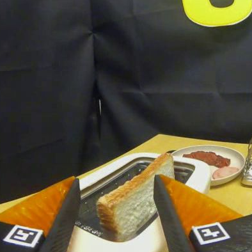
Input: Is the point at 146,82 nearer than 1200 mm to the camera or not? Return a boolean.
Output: true
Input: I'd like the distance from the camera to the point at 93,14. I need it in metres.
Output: Roughly 0.952 m.
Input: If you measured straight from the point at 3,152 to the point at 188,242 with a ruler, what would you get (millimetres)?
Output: They're about 796 mm apart.
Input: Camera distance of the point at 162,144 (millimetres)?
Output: Approximately 748 mm.
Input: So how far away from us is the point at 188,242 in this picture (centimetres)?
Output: The camera is 7.5 cm from the point at 188,242.
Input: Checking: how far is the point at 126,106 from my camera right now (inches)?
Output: It's about 39.4 in away.
